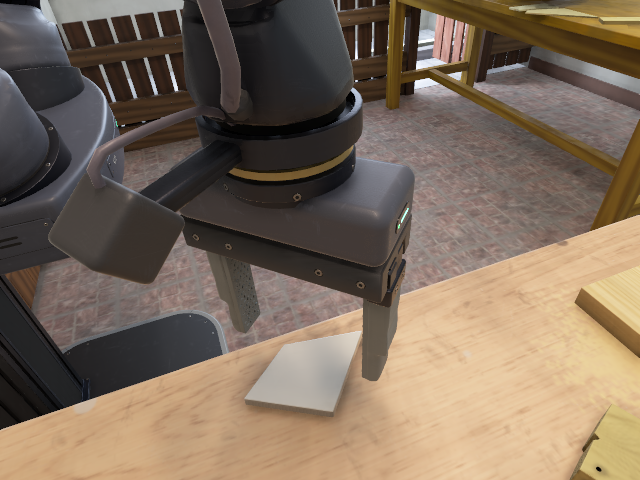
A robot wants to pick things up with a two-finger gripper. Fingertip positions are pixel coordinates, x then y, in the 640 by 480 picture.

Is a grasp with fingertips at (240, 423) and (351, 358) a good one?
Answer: No

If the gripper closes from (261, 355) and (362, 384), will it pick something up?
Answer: Yes

